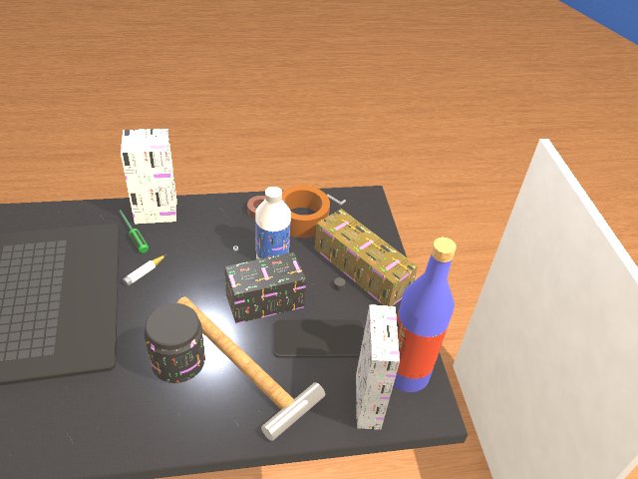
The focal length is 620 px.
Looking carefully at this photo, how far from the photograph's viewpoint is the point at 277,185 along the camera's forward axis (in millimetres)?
2561

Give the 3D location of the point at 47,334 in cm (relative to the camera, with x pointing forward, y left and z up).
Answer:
(101.9, 44.8, -15.7)

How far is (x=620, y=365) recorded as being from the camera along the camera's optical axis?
3.695 feet

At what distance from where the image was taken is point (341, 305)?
1120 mm

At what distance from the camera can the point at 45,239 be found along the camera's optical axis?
1173mm

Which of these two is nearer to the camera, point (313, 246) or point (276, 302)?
point (276, 302)

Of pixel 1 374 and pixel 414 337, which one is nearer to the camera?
pixel 414 337

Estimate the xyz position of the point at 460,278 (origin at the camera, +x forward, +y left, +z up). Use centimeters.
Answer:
(225.2, -51.5, -14.4)

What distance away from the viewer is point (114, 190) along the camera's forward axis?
8.113ft

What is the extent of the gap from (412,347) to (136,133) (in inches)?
25.35

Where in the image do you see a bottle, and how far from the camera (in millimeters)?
[425, 319], 870 millimeters

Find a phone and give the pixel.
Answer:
(317, 338)

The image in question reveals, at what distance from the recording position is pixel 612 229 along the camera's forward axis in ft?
8.211

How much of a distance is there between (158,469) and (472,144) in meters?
2.319

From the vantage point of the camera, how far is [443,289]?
0.855 metres

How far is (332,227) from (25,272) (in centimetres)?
56.2

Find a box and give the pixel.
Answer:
[149, 175]

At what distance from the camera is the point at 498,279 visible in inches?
63.27

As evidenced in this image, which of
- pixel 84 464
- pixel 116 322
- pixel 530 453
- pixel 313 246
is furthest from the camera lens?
pixel 530 453

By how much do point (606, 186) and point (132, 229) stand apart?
221.9 centimetres
